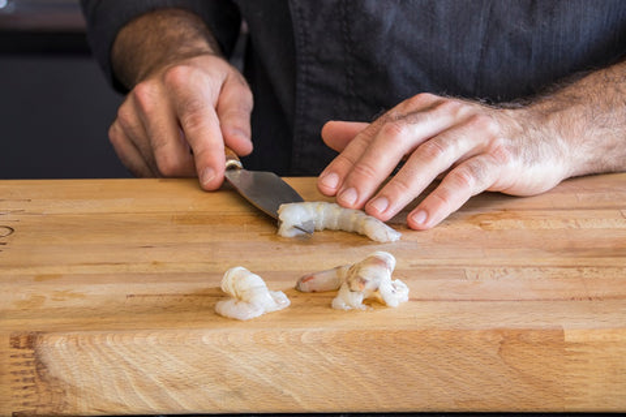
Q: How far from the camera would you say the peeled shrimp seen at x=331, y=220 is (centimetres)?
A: 73 centimetres
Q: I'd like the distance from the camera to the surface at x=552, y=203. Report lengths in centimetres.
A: 77 centimetres
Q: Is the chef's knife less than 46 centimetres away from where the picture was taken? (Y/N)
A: N
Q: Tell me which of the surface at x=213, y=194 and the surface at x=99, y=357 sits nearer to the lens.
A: the surface at x=99, y=357
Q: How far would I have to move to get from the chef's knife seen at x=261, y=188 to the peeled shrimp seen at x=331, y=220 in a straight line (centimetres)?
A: 7 centimetres
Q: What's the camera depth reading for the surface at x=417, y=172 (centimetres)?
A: 74 centimetres
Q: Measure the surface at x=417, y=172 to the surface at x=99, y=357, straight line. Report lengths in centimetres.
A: 25 centimetres
